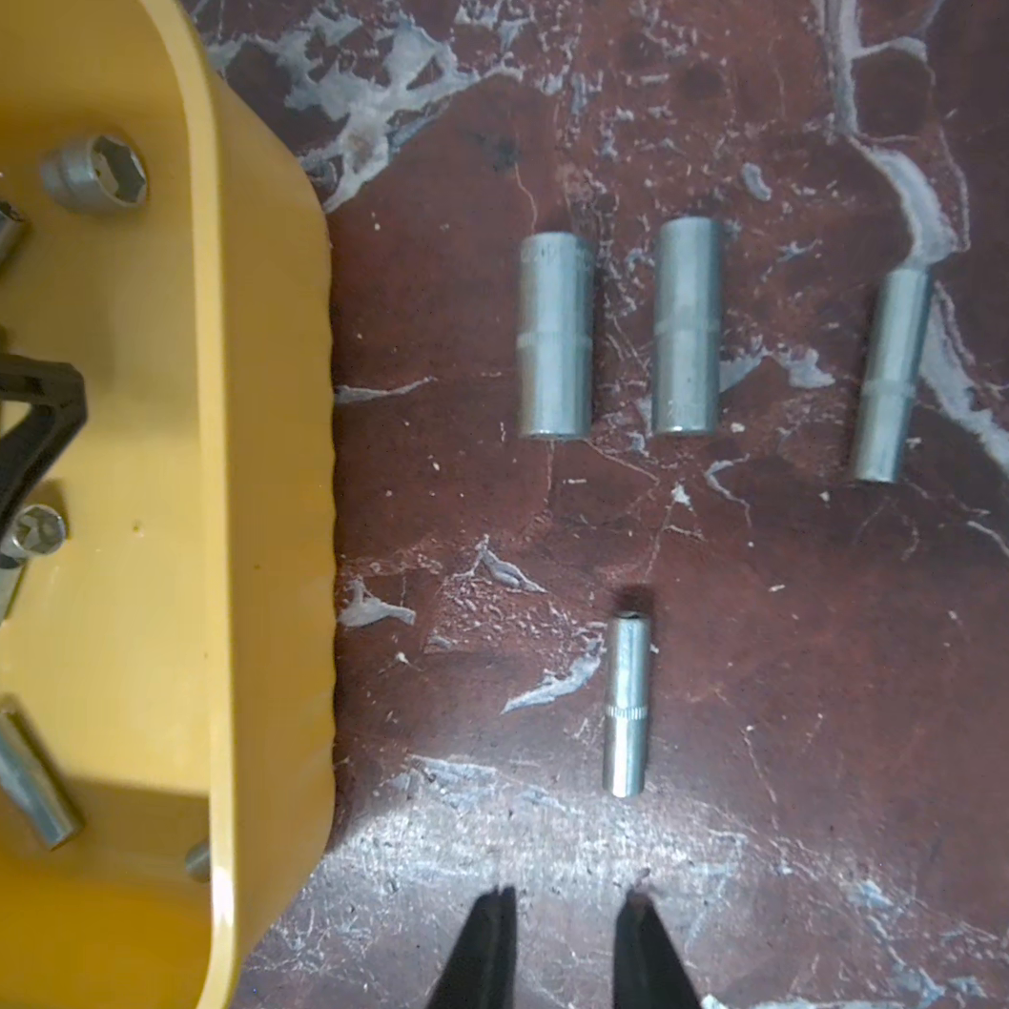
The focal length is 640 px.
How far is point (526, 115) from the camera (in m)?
0.176
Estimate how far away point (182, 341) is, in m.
0.199
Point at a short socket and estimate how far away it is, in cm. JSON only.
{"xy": [92, 176], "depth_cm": 18.5}
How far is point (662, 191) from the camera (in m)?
0.171
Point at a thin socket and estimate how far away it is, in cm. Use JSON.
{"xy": [684, 399], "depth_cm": 16.0}
